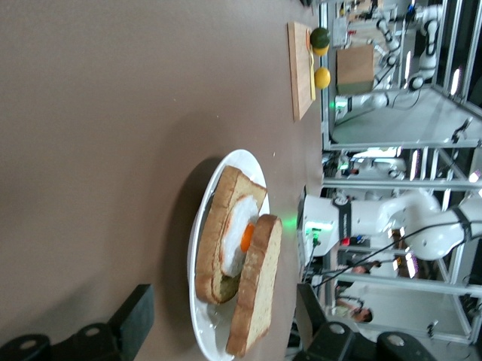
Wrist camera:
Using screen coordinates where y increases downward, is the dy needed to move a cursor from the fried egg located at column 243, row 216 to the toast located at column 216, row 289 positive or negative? Positive
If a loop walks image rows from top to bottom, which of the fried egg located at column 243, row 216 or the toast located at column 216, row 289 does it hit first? The fried egg
